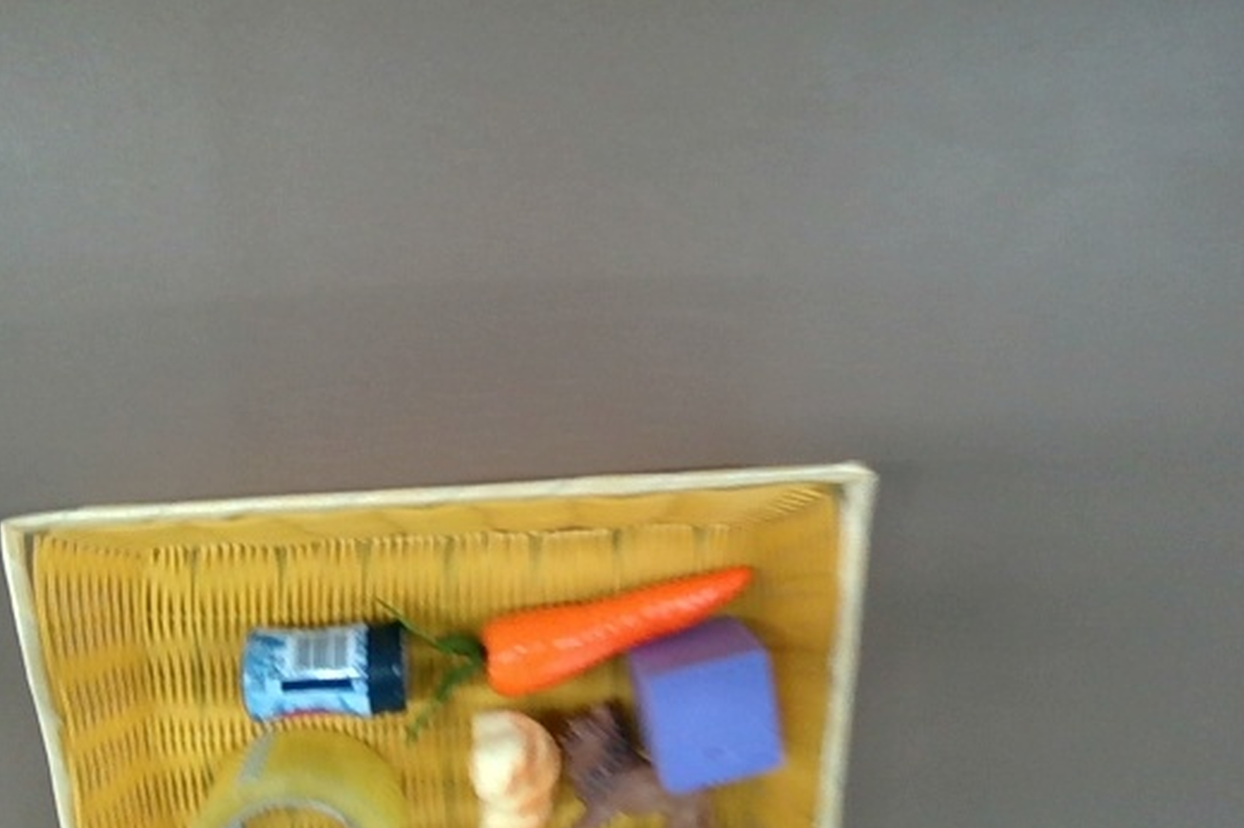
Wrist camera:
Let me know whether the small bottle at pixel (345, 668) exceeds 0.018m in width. yes
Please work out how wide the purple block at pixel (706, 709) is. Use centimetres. 6.5cm
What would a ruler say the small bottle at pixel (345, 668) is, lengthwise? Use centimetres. 7.8cm
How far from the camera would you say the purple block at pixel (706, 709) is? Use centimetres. 43.7cm
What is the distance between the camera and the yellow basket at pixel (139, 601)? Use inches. 18.8in
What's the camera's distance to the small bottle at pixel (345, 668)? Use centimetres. 44.6cm
